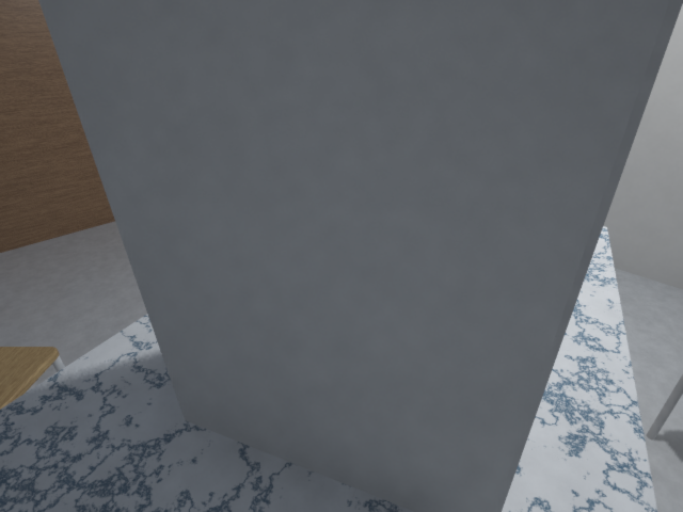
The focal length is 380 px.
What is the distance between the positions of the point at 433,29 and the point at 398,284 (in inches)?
6.58

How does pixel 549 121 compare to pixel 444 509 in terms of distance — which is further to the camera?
pixel 444 509

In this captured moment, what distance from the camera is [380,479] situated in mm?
420

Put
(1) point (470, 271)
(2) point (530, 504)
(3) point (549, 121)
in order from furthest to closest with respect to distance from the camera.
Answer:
(2) point (530, 504), (1) point (470, 271), (3) point (549, 121)

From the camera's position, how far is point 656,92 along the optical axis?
2.146 meters

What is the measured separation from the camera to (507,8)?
7.32 inches

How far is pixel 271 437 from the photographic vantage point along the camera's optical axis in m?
0.467

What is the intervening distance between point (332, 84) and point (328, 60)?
0.014m

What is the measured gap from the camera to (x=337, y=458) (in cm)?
43.2

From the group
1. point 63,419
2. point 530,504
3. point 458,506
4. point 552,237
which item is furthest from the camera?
point 63,419

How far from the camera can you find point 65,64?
310mm

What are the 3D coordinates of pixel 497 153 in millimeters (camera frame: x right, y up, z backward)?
(91, 60, -218)

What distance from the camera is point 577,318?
0.711 meters

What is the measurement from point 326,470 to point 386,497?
7.7cm

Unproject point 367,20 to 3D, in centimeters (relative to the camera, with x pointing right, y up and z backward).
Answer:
(1.5, 13.3, -21.2)

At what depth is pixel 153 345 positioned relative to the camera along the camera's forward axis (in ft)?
2.201

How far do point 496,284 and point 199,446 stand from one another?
0.448 meters

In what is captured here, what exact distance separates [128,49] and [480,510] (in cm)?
51.8

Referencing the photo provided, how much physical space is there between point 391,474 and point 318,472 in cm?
10.3

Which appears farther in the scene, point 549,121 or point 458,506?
point 458,506

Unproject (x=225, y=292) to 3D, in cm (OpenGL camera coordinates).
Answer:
(-11.4, -3.6, -36.9)

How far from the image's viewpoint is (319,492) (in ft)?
1.460
